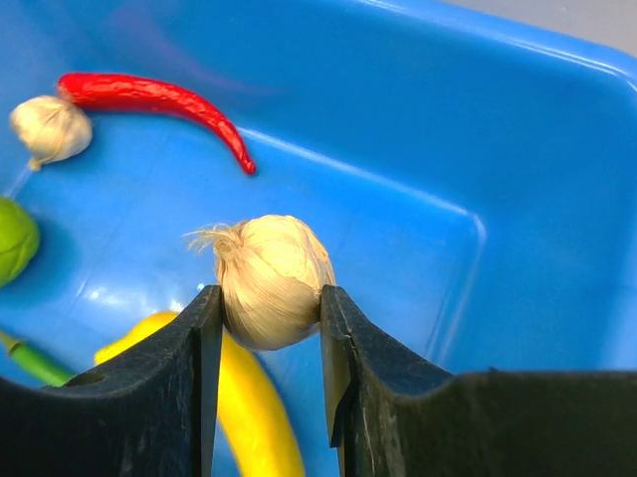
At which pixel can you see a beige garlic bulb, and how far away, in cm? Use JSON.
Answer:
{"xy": [273, 278], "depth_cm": 13.5}

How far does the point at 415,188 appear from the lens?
0.985ft

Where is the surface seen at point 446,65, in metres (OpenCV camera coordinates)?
(0.061, -0.084, 0.211)

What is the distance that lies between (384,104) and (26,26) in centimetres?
24.7

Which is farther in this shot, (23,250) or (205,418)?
(23,250)

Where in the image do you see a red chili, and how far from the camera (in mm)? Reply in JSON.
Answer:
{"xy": [158, 100], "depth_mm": 306}

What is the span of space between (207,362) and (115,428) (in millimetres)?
57

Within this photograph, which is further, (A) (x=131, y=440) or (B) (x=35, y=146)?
(B) (x=35, y=146)

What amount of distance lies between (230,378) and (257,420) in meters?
0.03

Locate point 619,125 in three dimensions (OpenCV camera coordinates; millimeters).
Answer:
(129, -48, 191)

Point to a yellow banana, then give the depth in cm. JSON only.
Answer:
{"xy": [253, 407], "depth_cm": 22.8}

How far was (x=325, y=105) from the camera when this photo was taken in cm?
27.0

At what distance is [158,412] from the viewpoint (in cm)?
7.0

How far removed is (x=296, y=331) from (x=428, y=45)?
0.491 feet

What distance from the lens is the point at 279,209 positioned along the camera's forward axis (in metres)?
0.30

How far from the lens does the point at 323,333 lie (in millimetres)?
132

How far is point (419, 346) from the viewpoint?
10.69 inches

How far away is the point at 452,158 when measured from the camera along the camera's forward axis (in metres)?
0.27

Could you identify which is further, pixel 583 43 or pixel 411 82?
pixel 411 82

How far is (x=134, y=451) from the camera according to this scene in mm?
60

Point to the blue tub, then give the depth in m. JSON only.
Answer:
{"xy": [566, 179], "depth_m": 0.222}
